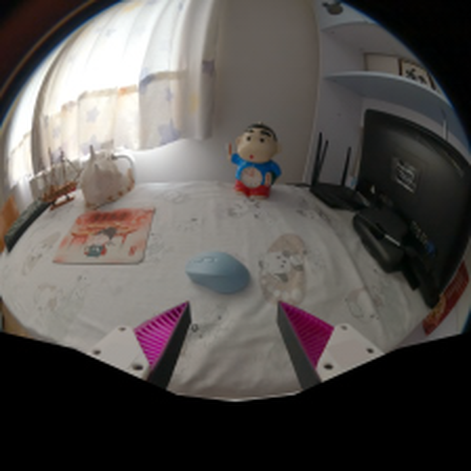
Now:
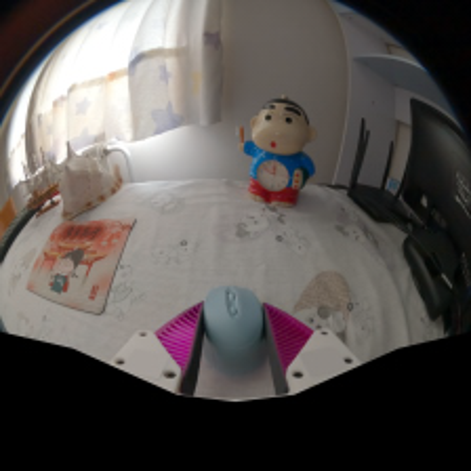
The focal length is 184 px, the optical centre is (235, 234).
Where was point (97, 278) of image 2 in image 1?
[134, 242]
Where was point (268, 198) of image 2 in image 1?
[248, 193]
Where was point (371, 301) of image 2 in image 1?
[321, 252]
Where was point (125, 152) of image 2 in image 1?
[130, 159]
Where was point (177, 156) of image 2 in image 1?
[175, 164]
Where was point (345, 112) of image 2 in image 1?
[313, 125]
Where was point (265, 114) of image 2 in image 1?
[247, 136]
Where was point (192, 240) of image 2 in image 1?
[199, 218]
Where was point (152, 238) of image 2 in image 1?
[171, 218]
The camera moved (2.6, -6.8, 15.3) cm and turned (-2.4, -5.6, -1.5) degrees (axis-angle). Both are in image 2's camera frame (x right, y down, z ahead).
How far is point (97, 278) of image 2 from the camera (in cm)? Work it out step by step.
Same point in image 1: (134, 242)
Lens distortion: too large to triangulate
Depth ≈ 20.9 cm
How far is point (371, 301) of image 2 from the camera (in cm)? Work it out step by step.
Same point in image 1: (321, 252)
Lens distortion: too large to triangulate
Depth ≈ 19.7 cm
